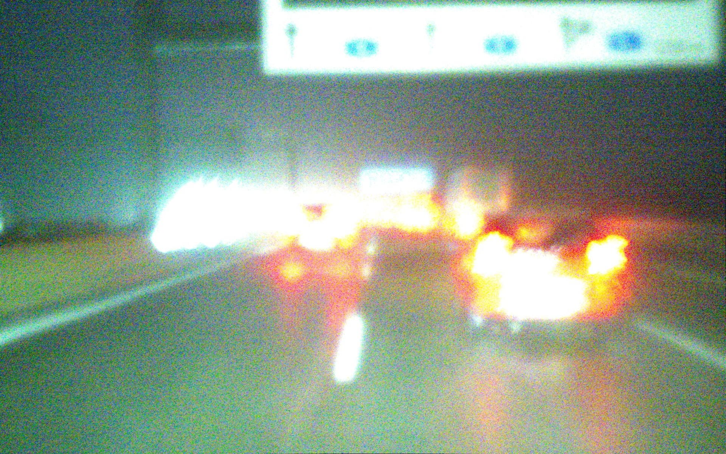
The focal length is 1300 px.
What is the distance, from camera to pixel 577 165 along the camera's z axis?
1442 inches

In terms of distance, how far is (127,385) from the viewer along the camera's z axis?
10.9m

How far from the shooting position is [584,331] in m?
12.7

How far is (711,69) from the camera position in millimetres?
36189

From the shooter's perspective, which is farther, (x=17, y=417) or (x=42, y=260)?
(x=42, y=260)

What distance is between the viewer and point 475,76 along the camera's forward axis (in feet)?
119

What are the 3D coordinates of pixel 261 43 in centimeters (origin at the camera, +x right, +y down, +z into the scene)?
(-277, -498, 3639)

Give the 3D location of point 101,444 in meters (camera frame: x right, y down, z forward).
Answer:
(-1.65, 1.40, 8.22)

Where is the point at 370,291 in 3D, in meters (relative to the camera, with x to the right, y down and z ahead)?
(0.28, 1.96, 36.78)

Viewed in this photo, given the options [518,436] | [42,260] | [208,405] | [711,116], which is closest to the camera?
[518,436]

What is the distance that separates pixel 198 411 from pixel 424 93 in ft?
90.9

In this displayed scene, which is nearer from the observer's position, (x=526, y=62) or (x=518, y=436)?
(x=518, y=436)

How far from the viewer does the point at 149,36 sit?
3707 cm

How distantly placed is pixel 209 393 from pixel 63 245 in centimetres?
1212

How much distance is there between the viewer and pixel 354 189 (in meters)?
36.8

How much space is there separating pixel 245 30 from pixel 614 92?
10.5 metres

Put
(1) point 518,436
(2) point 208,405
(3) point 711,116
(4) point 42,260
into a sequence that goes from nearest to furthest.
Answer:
1. (1) point 518,436
2. (2) point 208,405
3. (4) point 42,260
4. (3) point 711,116

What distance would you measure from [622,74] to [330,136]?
27.5 ft

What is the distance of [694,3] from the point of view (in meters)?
36.2

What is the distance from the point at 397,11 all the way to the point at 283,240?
7.24 meters

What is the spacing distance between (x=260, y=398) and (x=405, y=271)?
26608 mm

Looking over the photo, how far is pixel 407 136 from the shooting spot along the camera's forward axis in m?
36.6
